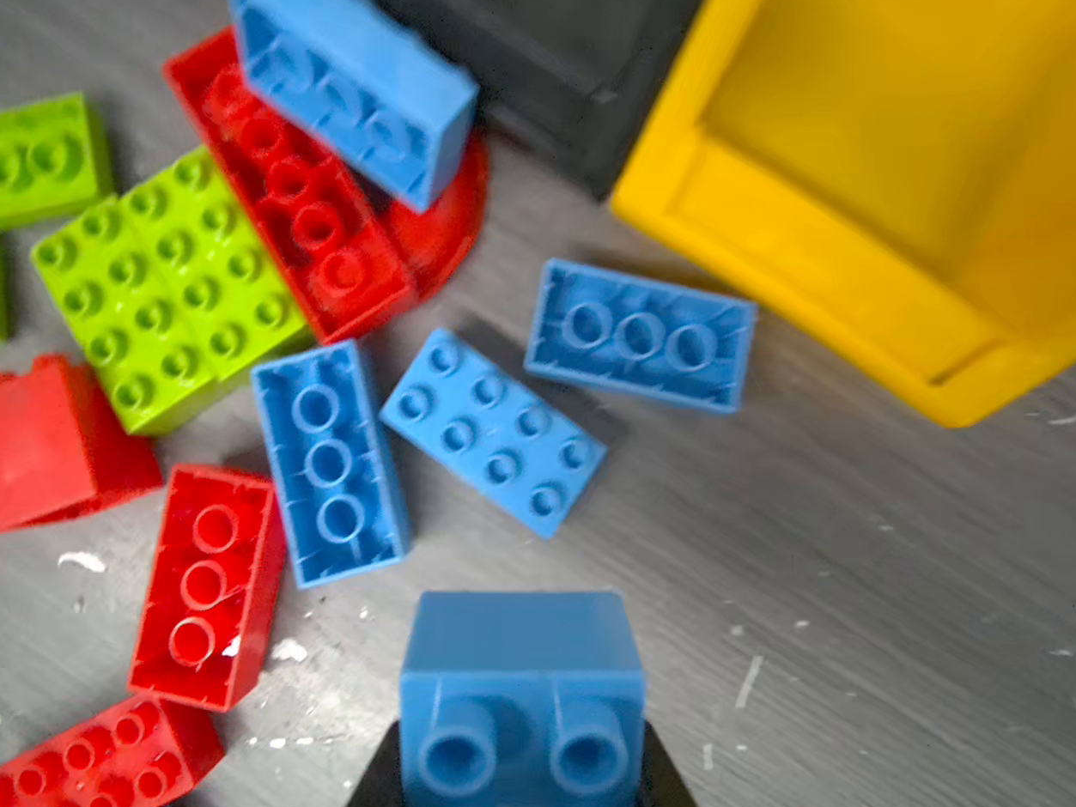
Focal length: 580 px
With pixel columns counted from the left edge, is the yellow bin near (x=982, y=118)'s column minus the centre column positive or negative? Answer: Positive
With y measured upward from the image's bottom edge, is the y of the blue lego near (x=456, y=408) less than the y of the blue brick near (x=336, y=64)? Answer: Yes
